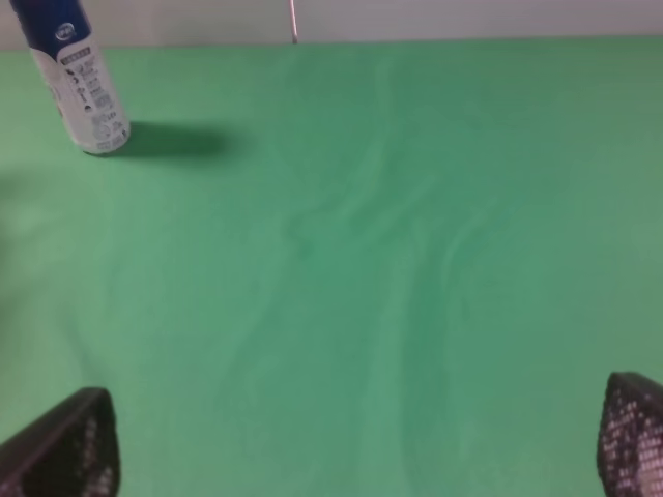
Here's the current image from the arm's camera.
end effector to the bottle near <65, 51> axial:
0.393 m
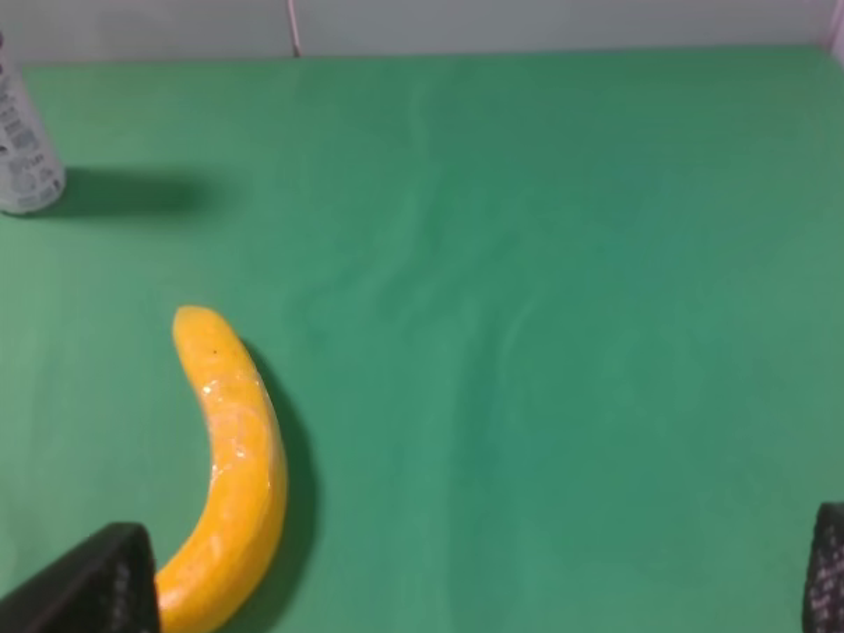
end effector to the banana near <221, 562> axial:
0.189 m
